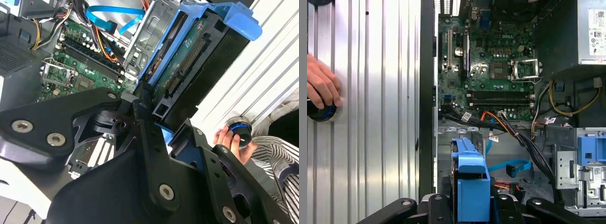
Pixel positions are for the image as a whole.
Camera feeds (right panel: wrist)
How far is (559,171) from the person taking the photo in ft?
0.963

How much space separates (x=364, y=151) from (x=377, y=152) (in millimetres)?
31

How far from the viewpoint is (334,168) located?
0.433 m

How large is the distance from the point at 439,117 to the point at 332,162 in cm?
27.9

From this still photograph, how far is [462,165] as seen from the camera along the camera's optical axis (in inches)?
4.71

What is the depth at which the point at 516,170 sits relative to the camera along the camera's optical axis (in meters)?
0.256

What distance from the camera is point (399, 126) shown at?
0.448m

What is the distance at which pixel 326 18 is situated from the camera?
1.453 feet

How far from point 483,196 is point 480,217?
0.043 ft

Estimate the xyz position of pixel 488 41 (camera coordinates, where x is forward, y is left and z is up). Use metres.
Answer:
(0.441, -0.079, 0.173)

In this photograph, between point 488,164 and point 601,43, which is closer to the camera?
point 601,43

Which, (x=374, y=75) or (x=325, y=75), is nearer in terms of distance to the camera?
(x=325, y=75)

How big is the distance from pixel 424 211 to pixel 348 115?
0.411 metres

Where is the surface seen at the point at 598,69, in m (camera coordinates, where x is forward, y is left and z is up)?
(0.335, -0.262, 0.081)

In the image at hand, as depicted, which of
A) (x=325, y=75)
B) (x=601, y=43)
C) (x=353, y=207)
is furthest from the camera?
(x=353, y=207)

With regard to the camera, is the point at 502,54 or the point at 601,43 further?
the point at 502,54

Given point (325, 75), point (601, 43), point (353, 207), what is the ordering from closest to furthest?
1. point (601, 43)
2. point (325, 75)
3. point (353, 207)

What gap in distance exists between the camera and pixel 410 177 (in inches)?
17.49

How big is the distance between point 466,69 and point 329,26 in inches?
14.06

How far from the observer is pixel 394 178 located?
44.1cm

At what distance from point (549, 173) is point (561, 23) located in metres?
0.281

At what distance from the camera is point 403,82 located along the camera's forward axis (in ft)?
1.469

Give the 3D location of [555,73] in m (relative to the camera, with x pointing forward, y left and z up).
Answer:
(0.372, -0.202, 0.081)
